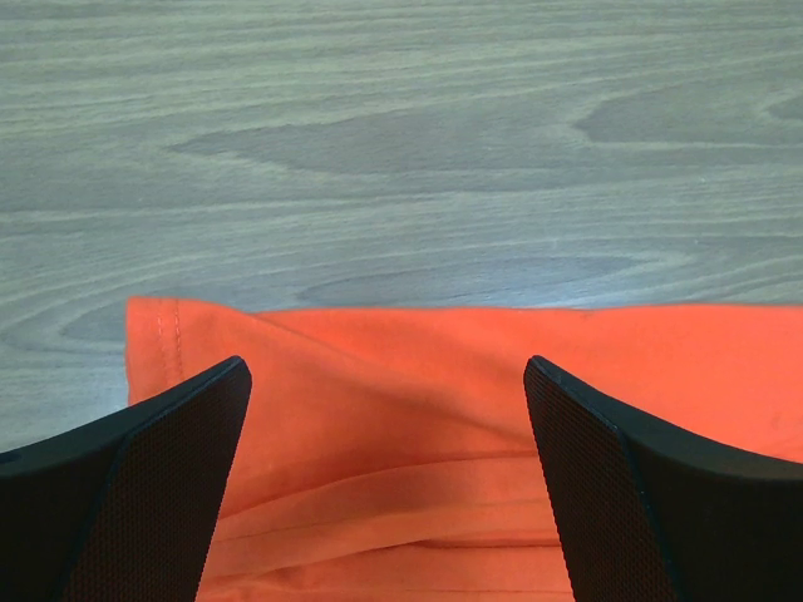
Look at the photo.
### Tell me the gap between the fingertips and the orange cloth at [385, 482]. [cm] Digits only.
6.2

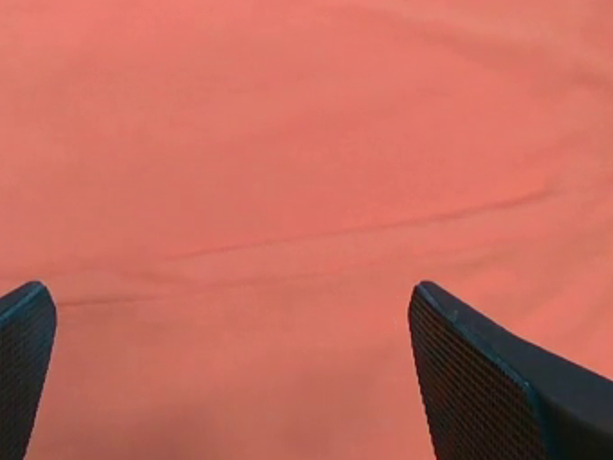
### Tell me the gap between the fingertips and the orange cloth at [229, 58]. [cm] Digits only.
15.5

